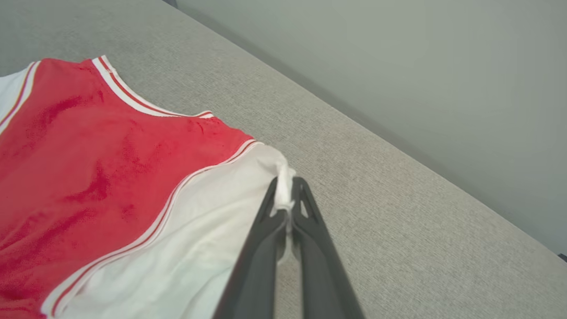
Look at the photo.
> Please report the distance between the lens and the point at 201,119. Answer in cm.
28.0
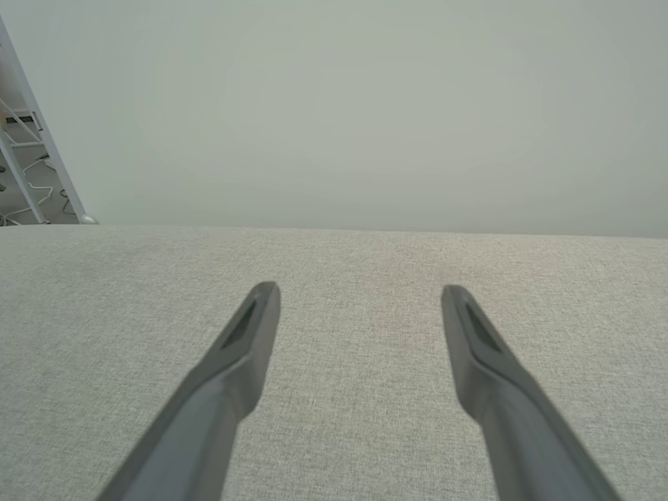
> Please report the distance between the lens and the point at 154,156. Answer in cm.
73.9
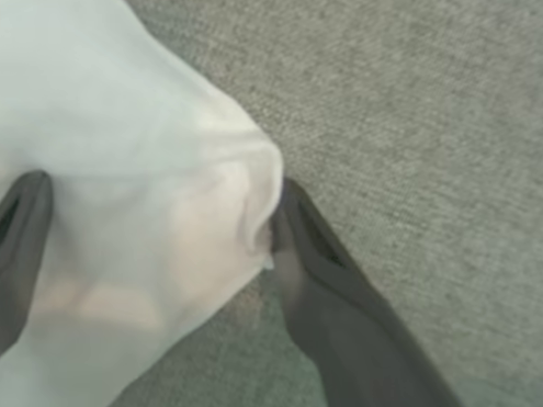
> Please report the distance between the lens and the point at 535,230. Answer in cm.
11.4
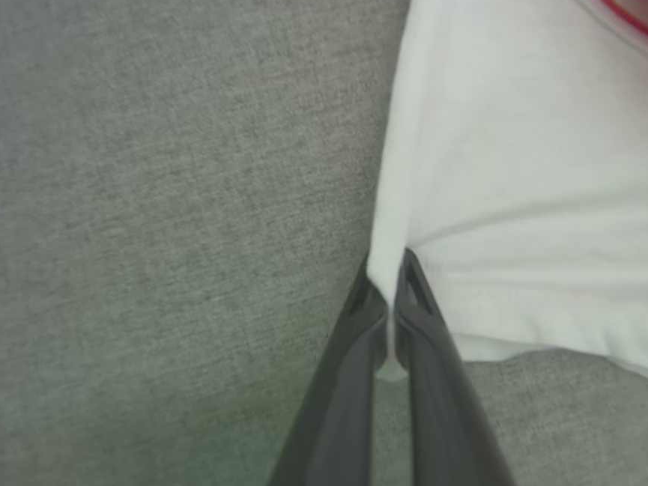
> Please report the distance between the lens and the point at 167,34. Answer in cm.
10.1
